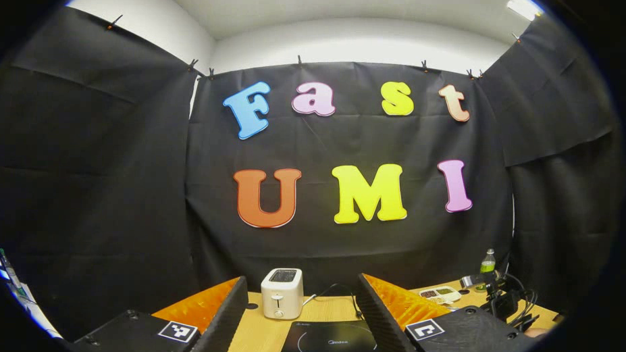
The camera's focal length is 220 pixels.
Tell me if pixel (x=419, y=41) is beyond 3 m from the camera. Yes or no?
No
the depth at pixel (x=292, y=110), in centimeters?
107 cm
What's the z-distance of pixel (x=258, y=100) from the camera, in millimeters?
1086 mm
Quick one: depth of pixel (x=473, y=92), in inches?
38 in
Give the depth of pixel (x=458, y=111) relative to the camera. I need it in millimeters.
978 mm
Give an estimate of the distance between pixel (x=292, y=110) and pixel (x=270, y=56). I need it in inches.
41 in
